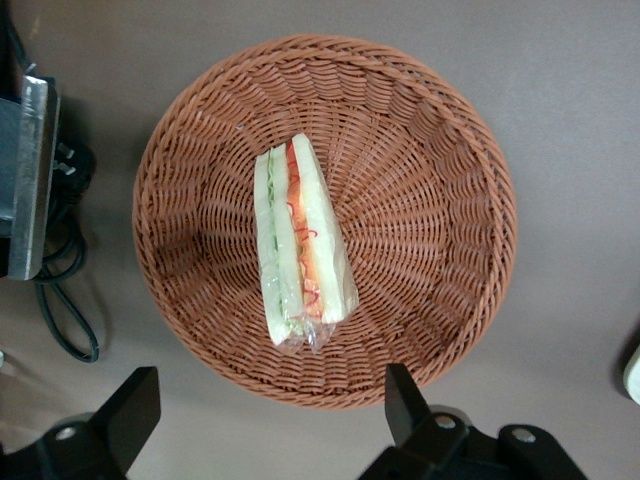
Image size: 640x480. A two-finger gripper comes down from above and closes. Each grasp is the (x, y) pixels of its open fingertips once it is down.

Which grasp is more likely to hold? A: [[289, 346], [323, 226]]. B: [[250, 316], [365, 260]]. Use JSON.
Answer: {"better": "B", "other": "slips"}

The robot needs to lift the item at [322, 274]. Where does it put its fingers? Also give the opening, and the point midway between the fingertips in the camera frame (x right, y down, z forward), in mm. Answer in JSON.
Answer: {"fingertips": [[252, 290], [352, 254]], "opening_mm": 74, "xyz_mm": [-14, 18, 257]}

